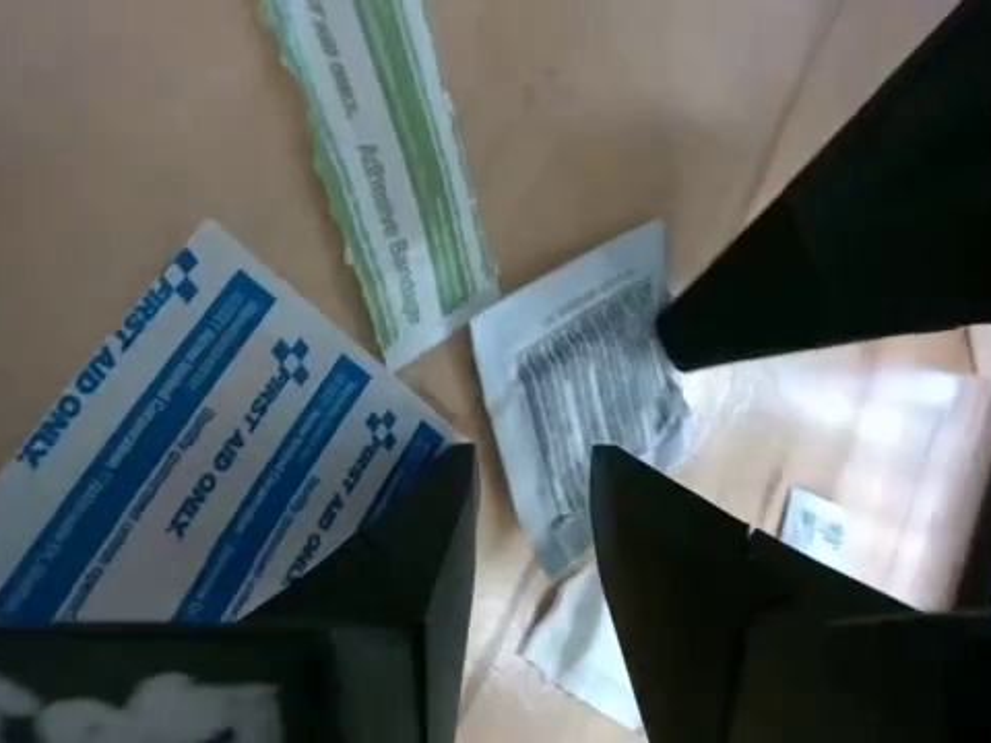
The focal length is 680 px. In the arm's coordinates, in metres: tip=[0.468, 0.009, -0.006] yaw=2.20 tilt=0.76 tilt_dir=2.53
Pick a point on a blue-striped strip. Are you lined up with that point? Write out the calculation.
Blue-striped strip: pixel (34, 595)
Spot straight below the gripper: (528, 474)
Gap right in the picture ≈ -0.070 m
Gap up in the picture ≈ 0.001 m
Picture right, in the arm's axes = (cos(yaw), sin(yaw)) = (cos(2.20), sin(2.20)) = (-0.589, 0.808)
Picture up, in the arm's axes = (-sin(yaw), cos(yaw)) = (-0.808, -0.589)
Move = gap right * picture right + gap up * picture up = -0.070 * (-0.589, 0.808) + 0.001 * (-0.808, -0.589) = (0.040, -0.057) m
Target = tip + move = (0.468, 0.009) + (0.040, -0.057) = (0.508, -0.048) m
Length of the move = sqrt(0.040^2 + (-0.057)^2) = 0.070 m
Lined up (within 0.02 m)? 0.070 >= 0.02, so no
